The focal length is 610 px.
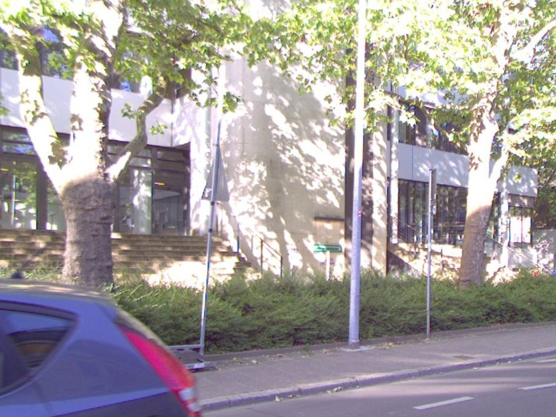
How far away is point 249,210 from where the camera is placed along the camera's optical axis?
19342mm

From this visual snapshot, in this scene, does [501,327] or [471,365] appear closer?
[471,365]

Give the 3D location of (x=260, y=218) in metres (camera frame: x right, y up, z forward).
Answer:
(-0.53, -0.31, 19.32)

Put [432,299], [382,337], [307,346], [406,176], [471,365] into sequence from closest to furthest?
[471,365] → [307,346] → [382,337] → [432,299] → [406,176]

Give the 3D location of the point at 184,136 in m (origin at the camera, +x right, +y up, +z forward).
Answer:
(-3.22, 2.41, 22.06)

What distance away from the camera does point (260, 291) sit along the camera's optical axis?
10849mm

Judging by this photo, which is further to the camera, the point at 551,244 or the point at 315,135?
the point at 551,244

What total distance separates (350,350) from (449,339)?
2.40 metres

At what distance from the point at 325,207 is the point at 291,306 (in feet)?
33.4

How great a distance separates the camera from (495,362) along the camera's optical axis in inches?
376

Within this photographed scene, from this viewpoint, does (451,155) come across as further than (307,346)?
Yes

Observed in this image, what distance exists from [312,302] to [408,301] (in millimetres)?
2363

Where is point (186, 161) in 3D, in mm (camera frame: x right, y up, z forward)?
(-3360, 1687, 23442)

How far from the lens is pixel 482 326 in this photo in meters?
12.5

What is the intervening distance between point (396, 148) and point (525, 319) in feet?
54.1

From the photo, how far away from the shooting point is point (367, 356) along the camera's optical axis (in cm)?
943

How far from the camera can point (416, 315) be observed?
11.6 meters

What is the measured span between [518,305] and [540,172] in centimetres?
3456

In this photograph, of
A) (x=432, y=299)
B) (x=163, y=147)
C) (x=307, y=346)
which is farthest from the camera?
(x=163, y=147)

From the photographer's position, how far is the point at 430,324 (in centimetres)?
1164

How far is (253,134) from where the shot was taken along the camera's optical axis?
1949cm

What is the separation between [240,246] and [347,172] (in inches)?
187

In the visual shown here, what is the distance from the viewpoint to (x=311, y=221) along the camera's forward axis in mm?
20189
